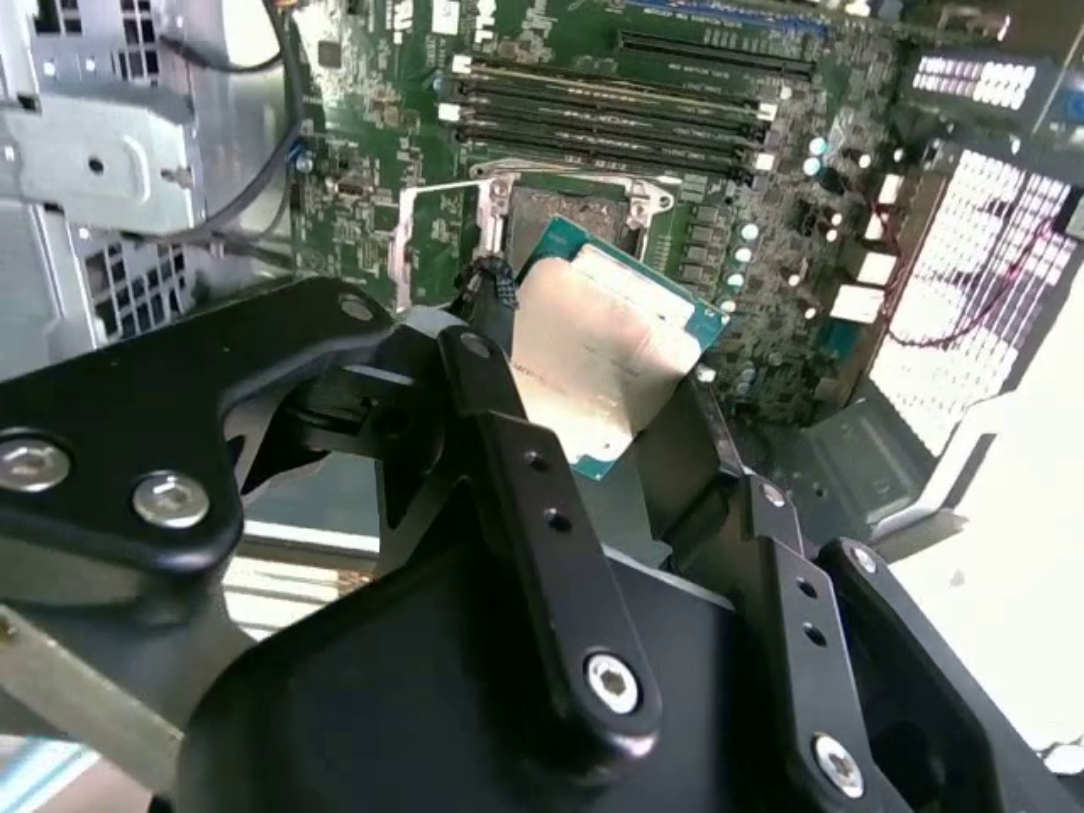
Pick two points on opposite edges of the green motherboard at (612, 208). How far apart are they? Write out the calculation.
Physical span ≈ 29.2 cm
Edges: (294, 201), (868, 214)
Span in pixels = √((868 − 294)² + (214 − 201)²) = 574 px
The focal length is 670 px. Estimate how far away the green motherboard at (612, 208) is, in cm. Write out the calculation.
Depth = focal length × physical span / span in pixels = 670 × 29.2 / 574 = 34.1 cm
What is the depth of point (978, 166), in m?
0.277
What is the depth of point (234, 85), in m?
0.333
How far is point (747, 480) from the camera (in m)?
0.126
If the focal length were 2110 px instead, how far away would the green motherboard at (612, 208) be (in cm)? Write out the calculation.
Depth = focal length × physical span / span in pixels = 2110 × 29.2 / 574 = 107.3 cm
